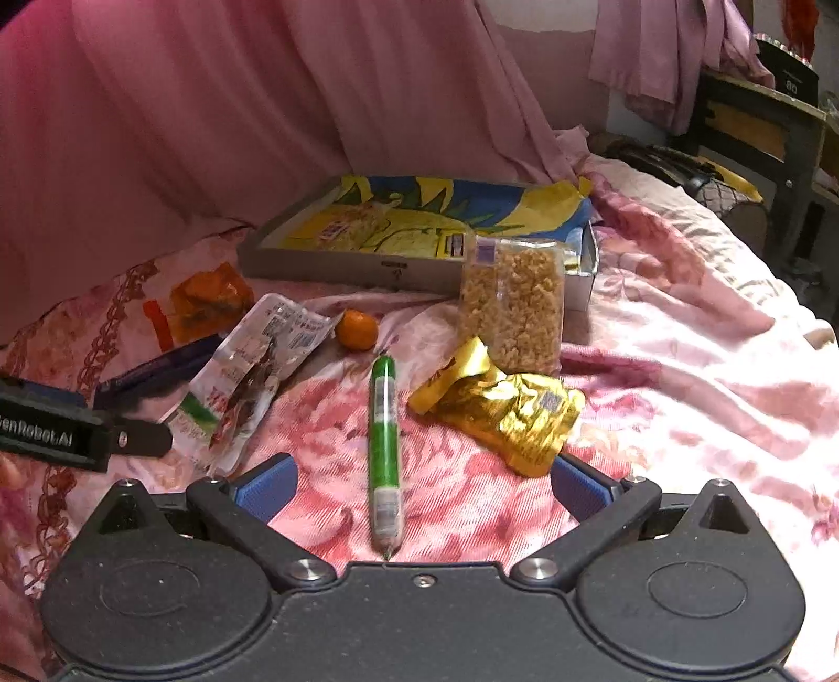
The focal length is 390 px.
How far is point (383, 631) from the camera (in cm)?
4.4
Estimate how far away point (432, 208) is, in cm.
48.8
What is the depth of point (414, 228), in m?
0.444
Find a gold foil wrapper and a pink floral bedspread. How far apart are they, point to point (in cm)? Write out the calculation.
Gold foil wrapper: pixel (523, 417), depth ≈ 23.3 cm
Pink floral bedspread: pixel (700, 387), depth ≈ 25.7 cm
Gap in the image plane ≈ 16.1 cm
Depth gap = 25.7 - 23.3 = 2.4 cm
Total distance = √(gap in the image plane² + depth gap²) = √(16.1² + 2.4²) = 16.3 cm
